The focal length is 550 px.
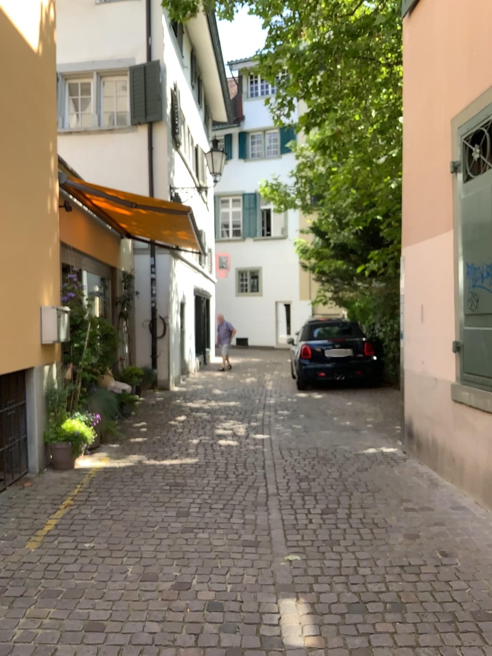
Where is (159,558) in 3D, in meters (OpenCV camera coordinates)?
(-0.53, 1.40, 3.32)

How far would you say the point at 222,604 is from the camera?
2799 millimetres

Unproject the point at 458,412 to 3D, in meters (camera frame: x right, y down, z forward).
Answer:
(1.78, 0.73, 4.62)

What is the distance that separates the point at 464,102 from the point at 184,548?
3830mm

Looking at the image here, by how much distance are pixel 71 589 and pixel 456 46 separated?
479cm

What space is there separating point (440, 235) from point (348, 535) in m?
2.69

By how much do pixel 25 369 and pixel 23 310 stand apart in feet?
1.75

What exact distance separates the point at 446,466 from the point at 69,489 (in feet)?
10.5

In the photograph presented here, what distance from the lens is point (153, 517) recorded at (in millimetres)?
4000

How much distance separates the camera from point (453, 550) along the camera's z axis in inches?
132

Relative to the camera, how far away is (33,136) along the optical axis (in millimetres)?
4996

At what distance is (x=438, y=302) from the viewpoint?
4.86 m

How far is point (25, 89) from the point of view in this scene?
190 inches

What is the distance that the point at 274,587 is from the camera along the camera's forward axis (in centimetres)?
297

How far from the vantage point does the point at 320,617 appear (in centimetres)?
267

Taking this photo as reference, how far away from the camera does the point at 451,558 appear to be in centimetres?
326

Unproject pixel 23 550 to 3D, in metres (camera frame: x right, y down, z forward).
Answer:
(-1.38, 1.38, 3.39)

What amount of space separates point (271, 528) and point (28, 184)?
11.7 ft
